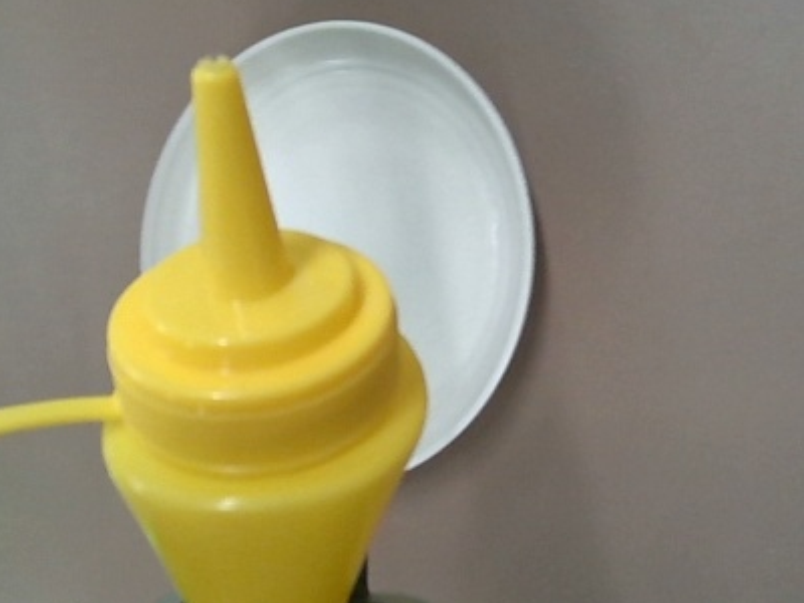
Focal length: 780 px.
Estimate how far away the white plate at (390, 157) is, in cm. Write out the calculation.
True size ≈ 16.8 cm
Edges: (312, 24), (499, 377)
Size in pixels = sqrt((499 - 312)^2 + (377 - 24)^2) = 399 px
Distance = focal length * true size / size in pixels = 780 * 16.8 / 399 = 32.8 cm
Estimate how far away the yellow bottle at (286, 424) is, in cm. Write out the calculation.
True size ≈ 3.6 cm
Edges: (111, 366), (404, 464)
Size in pixels = sqrt((404 - 111)^2 + (464 - 366)^2) = 309 px
Distance = focal length * true size / size in pixels = 780 * 3.6 / 309 = 9.1 cm
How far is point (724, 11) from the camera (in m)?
0.276
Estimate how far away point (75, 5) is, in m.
0.434
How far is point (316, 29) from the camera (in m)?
0.332
